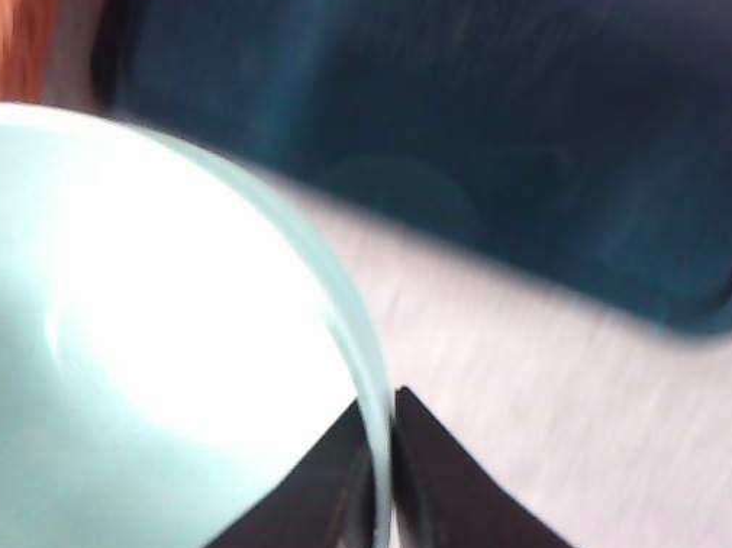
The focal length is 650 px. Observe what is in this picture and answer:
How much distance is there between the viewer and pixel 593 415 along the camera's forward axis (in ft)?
0.824

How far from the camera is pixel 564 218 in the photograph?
0.781 feet

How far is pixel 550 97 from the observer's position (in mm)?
232

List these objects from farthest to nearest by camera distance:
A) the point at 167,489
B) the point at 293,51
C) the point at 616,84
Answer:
the point at 293,51 → the point at 616,84 → the point at 167,489

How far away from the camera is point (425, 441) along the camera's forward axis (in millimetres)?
99

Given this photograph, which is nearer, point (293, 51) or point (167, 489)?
point (167, 489)

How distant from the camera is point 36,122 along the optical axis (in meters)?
0.105

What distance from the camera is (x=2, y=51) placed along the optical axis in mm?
222

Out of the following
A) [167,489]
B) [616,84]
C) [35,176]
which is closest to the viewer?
[35,176]

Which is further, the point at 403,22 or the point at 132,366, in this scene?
the point at 403,22

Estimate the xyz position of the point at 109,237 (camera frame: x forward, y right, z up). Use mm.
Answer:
(148, -57, 8)

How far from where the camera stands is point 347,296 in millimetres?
113

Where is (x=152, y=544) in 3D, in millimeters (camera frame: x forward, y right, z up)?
(155, -49, -62)

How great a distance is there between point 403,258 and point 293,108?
0.239 feet

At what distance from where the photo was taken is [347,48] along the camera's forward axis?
0.246 meters

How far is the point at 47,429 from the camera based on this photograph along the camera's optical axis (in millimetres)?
164

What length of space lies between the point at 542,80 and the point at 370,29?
67 mm

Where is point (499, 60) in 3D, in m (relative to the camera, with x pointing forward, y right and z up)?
(0.234, 0.048, 0.078)

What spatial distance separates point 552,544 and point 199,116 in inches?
8.97

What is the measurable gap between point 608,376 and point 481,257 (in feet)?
0.215

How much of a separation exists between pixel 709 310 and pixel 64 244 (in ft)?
0.683

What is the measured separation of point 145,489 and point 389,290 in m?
0.125

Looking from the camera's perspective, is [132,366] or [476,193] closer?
[132,366]
